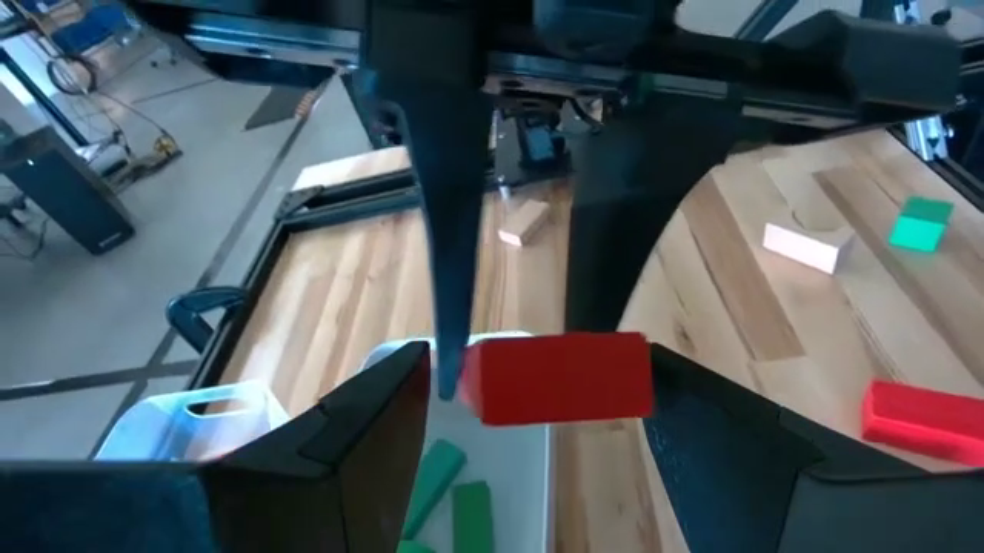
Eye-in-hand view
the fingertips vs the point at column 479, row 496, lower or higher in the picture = higher
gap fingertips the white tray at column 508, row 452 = 29 centimetres
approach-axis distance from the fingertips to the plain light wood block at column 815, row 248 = 30 centimetres
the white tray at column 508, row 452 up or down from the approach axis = down
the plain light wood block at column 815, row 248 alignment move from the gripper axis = 26 centimetres to the right; 6 centimetres down
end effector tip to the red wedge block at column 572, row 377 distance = 2 centimetres
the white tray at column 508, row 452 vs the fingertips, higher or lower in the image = lower
